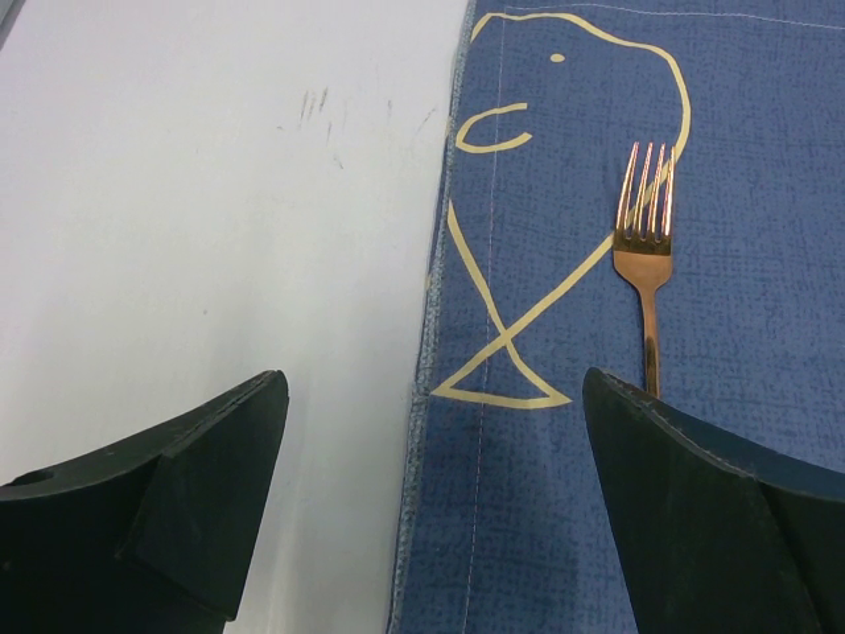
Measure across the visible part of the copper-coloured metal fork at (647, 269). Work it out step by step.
True span ≈ 2.2 cm
Opposite edges: (616, 268), (671, 270)
Span in the image = √((671 - 616)² + (270 - 268)²) = 55 px
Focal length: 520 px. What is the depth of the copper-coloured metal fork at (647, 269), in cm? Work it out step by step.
Depth = focal length × true span / span in the image = 520 × 2.2 / 55 = 20.8 cm
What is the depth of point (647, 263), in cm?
20.8
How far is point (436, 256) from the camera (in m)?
0.211
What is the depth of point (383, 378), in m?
0.191
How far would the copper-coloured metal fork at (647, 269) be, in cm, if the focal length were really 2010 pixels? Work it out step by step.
Depth = focal length × true span / span in the image = 2010 × 2.2 / 55 = 80.4 cm
